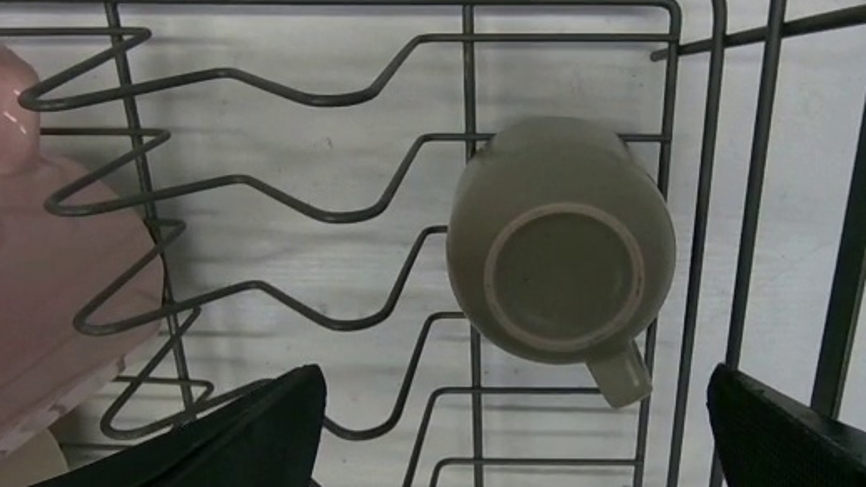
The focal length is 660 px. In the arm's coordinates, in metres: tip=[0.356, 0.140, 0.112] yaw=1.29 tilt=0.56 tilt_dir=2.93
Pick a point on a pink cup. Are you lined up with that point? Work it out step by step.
Pink cup: at (39, 264)
Going straight down, the gripper lands at: (515, 327)
Gap right in the picture ≈ -0.128 m
Gap up in the picture ≈ 0.015 m
Picture right, in the arm's axes = (cos(yaw), sin(yaw)) = (cos(1.29), sin(1.29)) = (0.277, 0.961)
Picture up, in the arm's axes = (-sin(yaw), cos(yaw)) = (-0.961, 0.277)
Move = gap right × picture right + gap up × picture up = -0.128 × (0.277, 0.961) + 0.015 × (-0.961, 0.277) = (-0.050, -0.119) m
New position = tip + move = (0.356, 0.140) + (-0.050, -0.119) = (0.306, 0.021) m
Length of the move = √((-0.050)² + (-0.119)²) = 0.129 m
Lined up (within 0.02 m)? 0.129 ≥ 0.02, so no
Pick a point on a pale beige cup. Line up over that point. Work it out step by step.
Pale beige cup: at (561, 230)
Going straight down, the gripper lands at: (515, 327)
Gap right in the picture ≈ 0.011 m
Gap up in the picture ≈ 0.026 m
Picture right, in the arm's axes = (cos(yaw), sin(yaw)) = (cos(1.29), sin(1.29)) = (0.277, 0.961)
Picture up, in the arm's axes = (-sin(yaw), cos(yaw)) = (-0.961, 0.277)
Move = gap right × picture right + gap up × picture up = 0.011 × (0.277, 0.961) + 0.026 × (-0.961, 0.277) = (-0.022, 0.018) m
New position = tip + move = (0.356, 0.140) + (-0.022, 0.018) = (0.334, 0.158) m
Length of the move = √((-0.022)² + 0.018²) = 0.028 m
Already lined up (within 0.02 m)? 0.028 ≥ 0.02, so no
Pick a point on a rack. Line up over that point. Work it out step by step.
Rack: at (461, 135)
Going straight down, the gripper lands at: (515, 327)
Gap right in the picture ≈ -0.022 m
Gap up in the picture ≈ 0.043 m
Picture right, in the arm's axes = (cos(yaw), sin(yaw)) = (cos(1.29), sin(1.29)) = (0.277, 0.961)
Picture up, in the arm's axes = (-sin(yaw), cos(yaw)) = (-0.961, 0.277)
Move = gap right × picture right + gap up × picture up = -0.022 × (0.277, 0.961) + 0.043 × (-0.961, 0.277) = (-0.047, -0.009) m
New position = tip + move = (0.356, 0.140) + (-0.047, -0.009) = (0.309, 0.131) m
Length of the move = √((-0.047)² + (-0.009)²) = 0.048 m
Already lined up (within 0.02 m)? 0.048 ≥ 0.02, so no
